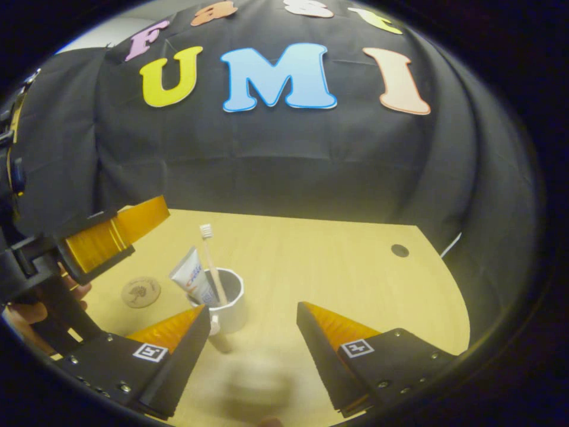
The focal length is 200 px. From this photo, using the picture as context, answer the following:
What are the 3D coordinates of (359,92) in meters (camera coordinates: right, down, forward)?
(0.239, -0.396, 0.414)

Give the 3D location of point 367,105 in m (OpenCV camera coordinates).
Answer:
(0.258, -0.351, 0.428)

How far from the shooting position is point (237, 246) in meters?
0.444

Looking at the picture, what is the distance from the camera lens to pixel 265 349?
0.210 meters

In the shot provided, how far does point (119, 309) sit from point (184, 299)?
0.483 ft

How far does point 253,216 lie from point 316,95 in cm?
46.6

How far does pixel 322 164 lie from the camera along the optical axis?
0.535 metres

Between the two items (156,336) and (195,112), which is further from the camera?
(195,112)

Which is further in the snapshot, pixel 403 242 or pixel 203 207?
pixel 203 207

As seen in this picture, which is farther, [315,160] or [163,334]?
[315,160]

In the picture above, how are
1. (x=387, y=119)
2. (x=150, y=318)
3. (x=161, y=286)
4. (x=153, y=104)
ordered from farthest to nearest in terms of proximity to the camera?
1. (x=153, y=104)
2. (x=387, y=119)
3. (x=161, y=286)
4. (x=150, y=318)

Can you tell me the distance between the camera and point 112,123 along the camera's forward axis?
1.716 ft

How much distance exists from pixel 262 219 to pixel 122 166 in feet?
2.445

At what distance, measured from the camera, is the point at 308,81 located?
42.8 cm

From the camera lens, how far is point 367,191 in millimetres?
542

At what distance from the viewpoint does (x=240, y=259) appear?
40.1cm

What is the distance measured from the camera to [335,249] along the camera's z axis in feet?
1.456

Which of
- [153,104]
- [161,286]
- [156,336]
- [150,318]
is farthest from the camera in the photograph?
[153,104]

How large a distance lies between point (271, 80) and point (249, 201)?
0.462 metres

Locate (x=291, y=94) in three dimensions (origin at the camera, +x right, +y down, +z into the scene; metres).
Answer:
(0.039, -0.393, 0.457)

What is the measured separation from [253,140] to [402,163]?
0.466m

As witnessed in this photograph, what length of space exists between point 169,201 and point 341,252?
677mm

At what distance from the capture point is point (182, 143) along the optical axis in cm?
56.7
